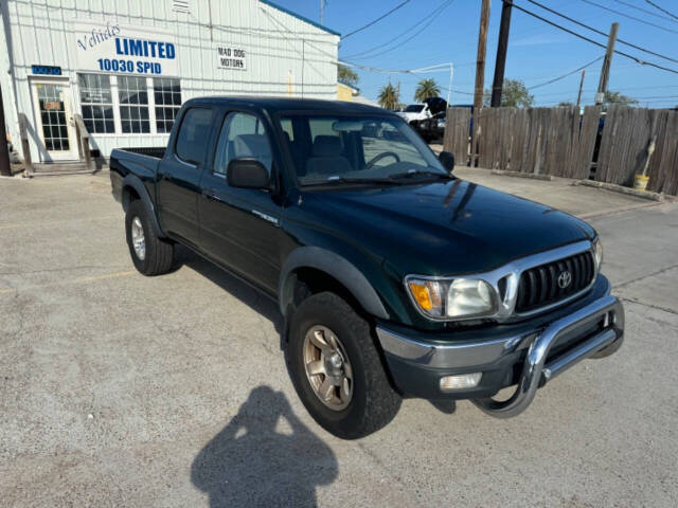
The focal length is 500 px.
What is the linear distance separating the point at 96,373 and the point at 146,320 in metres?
0.95

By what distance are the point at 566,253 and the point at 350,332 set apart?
127 cm

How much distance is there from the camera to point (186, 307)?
4758 millimetres

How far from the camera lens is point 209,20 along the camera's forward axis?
1623 centimetres

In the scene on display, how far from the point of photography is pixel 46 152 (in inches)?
557

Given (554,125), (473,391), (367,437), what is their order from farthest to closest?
(554,125)
(367,437)
(473,391)

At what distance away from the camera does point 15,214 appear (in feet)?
28.0

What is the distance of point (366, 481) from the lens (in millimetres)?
2598

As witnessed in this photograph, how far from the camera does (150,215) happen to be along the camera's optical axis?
5090 mm

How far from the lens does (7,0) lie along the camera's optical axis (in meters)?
12.7

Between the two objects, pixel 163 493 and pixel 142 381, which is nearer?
pixel 163 493

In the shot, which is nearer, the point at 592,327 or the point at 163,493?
the point at 163,493

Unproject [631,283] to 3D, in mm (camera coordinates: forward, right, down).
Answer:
(5879, 3413, 339)

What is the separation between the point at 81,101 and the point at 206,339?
42.8 feet

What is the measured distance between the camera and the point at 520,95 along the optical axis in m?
78.3

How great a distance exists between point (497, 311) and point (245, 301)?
3.02 metres

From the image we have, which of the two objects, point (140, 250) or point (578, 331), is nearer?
point (578, 331)

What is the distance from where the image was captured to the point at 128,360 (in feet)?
12.3

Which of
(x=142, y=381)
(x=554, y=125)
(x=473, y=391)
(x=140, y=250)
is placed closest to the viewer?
(x=473, y=391)

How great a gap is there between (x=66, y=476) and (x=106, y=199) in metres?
8.72

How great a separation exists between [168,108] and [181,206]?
13.0m

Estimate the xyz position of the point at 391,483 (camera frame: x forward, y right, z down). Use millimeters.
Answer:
(2596, 270, 1180)

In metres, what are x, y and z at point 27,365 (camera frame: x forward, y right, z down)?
(3.61, -2.23, 0.80)
